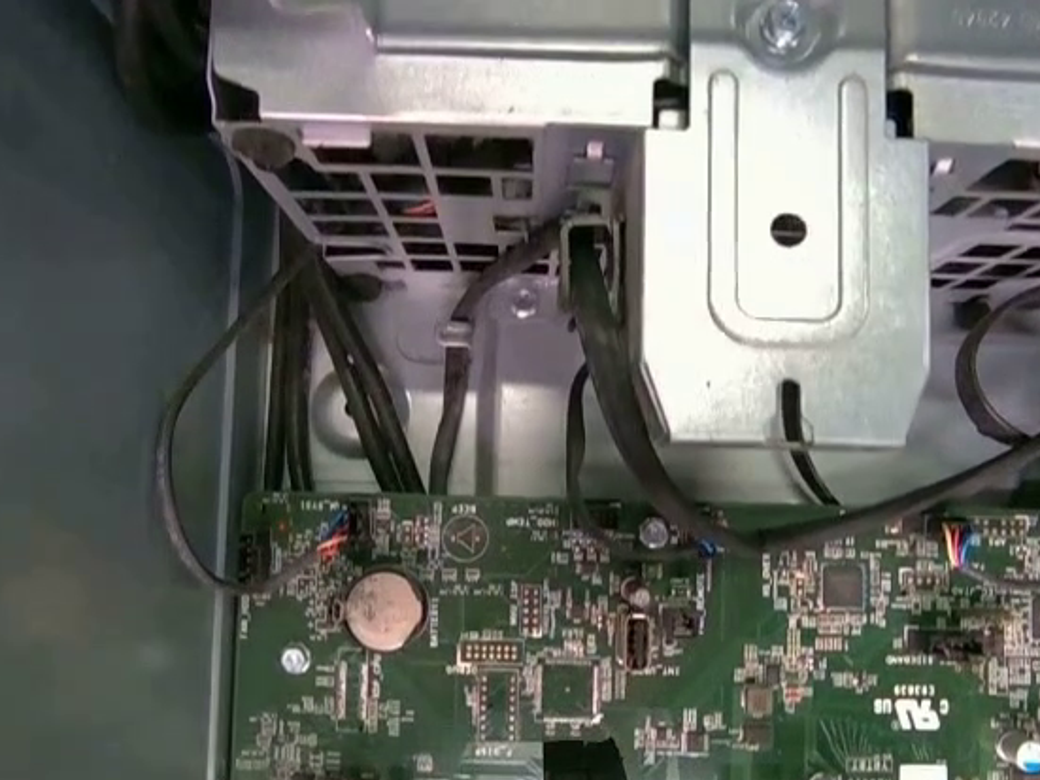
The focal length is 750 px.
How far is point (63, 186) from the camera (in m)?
0.13
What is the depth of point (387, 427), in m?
0.21
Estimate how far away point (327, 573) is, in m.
0.20
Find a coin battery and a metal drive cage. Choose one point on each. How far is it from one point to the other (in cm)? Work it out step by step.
Coin battery: pixel (387, 605), depth ≈ 19.3 cm
Metal drive cage: pixel (789, 227), depth ≈ 12.7 cm
Offset in the image plane ≈ 11.2 cm
Depth offset = 19.3 − 12.7 = 6.6 cm
Distance = √(offset in the image plane² + depth offset²) = √(11.2² + 6.6²) = 13.0 cm
